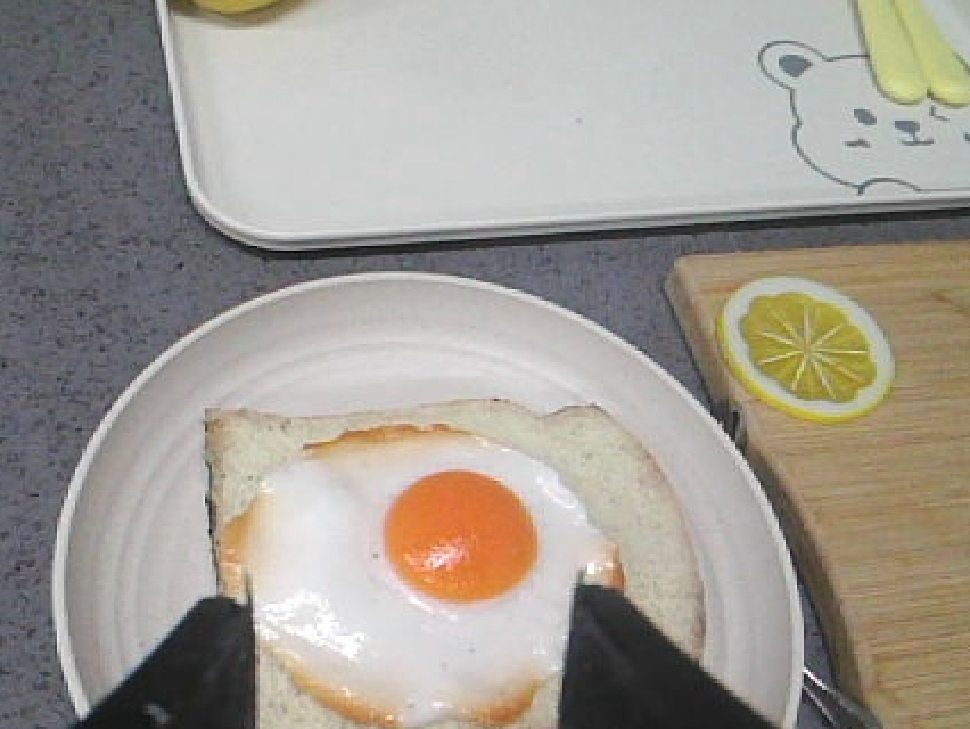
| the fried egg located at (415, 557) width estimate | 4 inches |
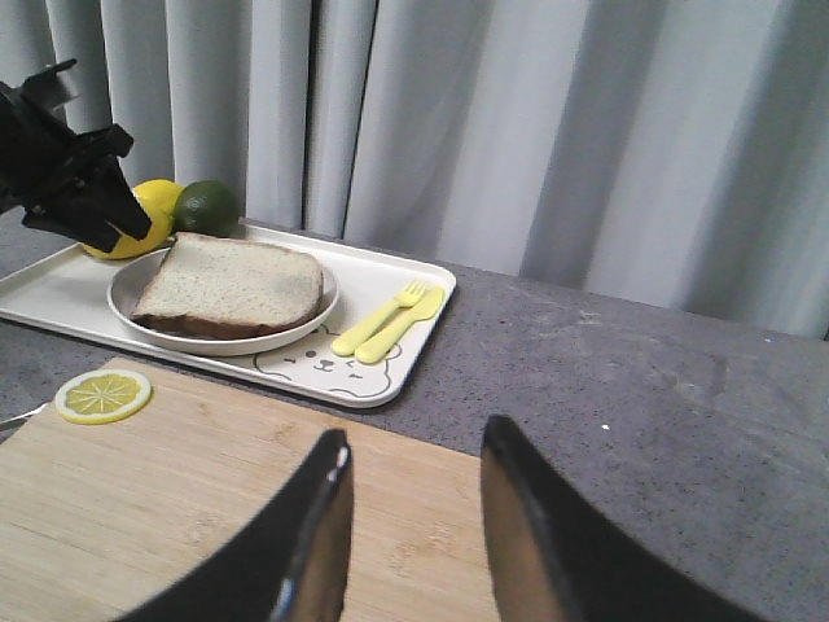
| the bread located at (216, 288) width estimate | 5 inches |
